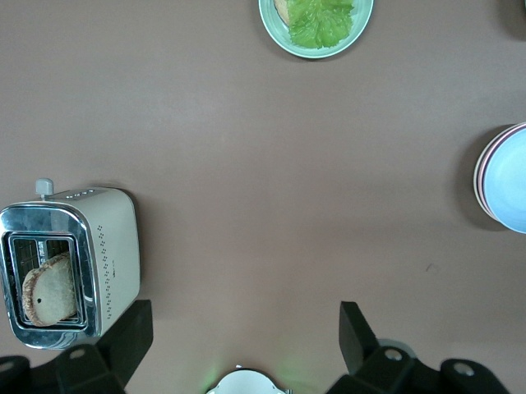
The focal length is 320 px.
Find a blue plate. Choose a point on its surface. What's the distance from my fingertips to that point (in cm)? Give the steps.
Where the fingertips would meet: at (245, 320), depth ≈ 16.4 cm
Blue plate: at (505, 176), depth ≈ 59.0 cm
Ahead = object depth − fingertip depth = 59.0 − 16.4 = 42.6 cm
Right of the fingertips ≈ 45.8 cm
Down from the fingertips ≈ -10.8 cm
Total distance = √(ahead² + right² + down²) = √(42.6² + 45.8² + (-10.8)²) = 63.5 cm
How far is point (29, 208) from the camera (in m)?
0.48
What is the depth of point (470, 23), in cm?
56.5
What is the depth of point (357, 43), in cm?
57.7
